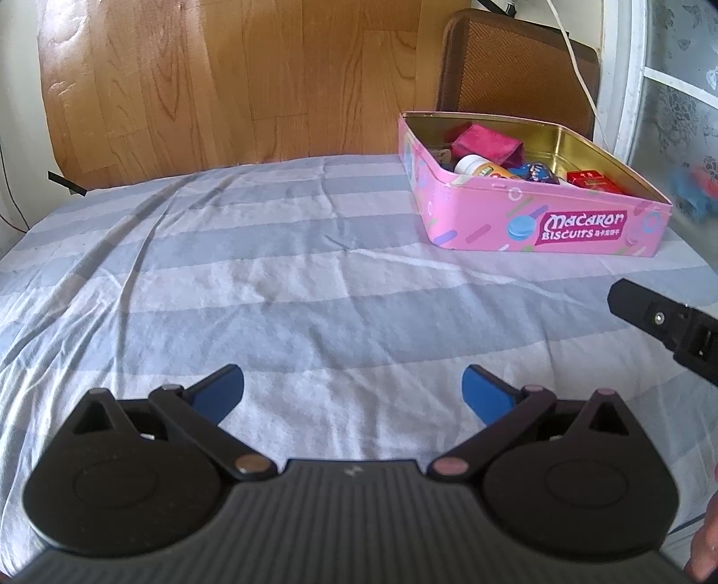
Guess how far point (76, 194) is from the lens. I need it in m. Roughly is fine.
0.48 m
Guess how far the wood-grain panel at (233, 90) is from the lens. I need it in m. Roughly is fine.
0.42 m
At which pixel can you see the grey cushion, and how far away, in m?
not in the image
Would you say point (328, 155) is behind the white-capped bottle, depth-wise, from the camera's view?
yes
What is the Euclidean distance between point (483, 230) and the striped sheet at (269, 278) in m? Roughly is fine.
0.18 m
Depth to point (198, 28), please. I need it in m. Roughly is fine.
0.34 m
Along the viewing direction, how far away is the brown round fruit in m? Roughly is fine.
not in this picture
Is there a magenta pouch in this image?
yes
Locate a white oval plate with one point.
white oval plate not found
